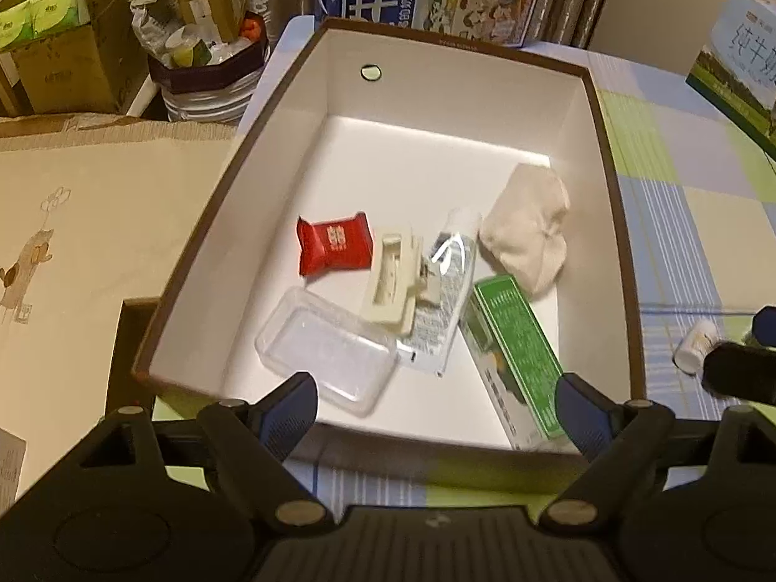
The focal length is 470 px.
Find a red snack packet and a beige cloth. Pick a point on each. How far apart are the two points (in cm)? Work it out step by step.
Red snack packet: at (332, 244), depth ≈ 34.2 cm
Beige cloth: at (529, 234), depth ≈ 34.4 cm
Offset across the image ≈ 14.8 cm
Depth offset = 34.4 - 34.2 = 0.2 cm
Total distance = √(offset across the image² + depth offset²) = √(14.8² + 0.2²) = 14.8 cm
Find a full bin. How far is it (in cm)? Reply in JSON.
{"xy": [206, 53], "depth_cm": 86.4}
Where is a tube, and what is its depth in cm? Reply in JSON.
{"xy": [448, 282], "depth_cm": 35.1}
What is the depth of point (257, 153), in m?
0.289
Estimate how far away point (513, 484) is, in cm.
25.1
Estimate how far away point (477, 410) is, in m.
0.312
